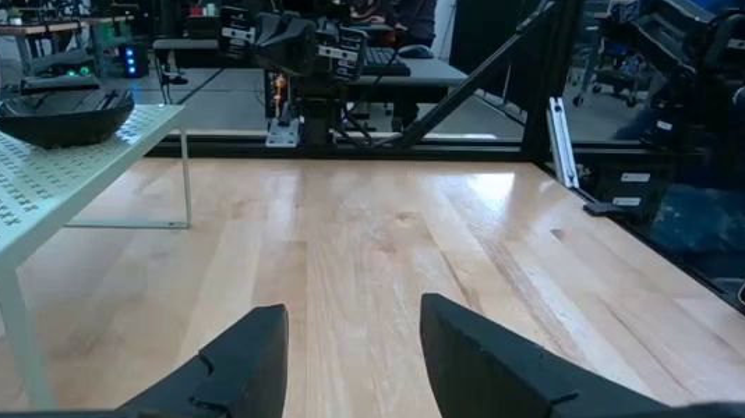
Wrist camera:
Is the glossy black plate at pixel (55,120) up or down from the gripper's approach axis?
up
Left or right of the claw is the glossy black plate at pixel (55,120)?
left
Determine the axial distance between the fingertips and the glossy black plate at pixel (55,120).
20.1 cm
